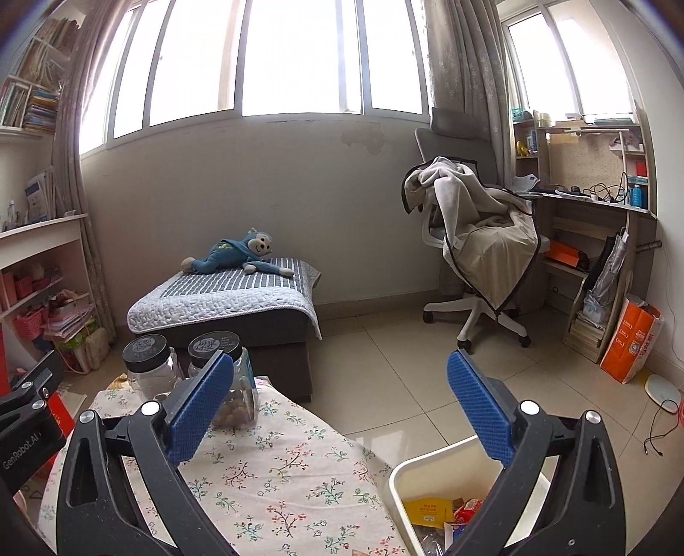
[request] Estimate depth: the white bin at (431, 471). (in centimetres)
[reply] The camera is 32.6 cm from the white bin at (431, 471).
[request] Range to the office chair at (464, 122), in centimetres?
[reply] Approximately 113.8 cm.
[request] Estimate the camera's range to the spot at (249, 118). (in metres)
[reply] Roughly 1.013 m from the viewpoint.
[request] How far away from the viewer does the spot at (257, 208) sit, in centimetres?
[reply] Its depth is about 114.7 cm.
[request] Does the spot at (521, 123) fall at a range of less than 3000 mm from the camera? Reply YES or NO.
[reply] YES.
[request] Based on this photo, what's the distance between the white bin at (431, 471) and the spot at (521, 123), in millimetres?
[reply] Best guess: 1937 mm.
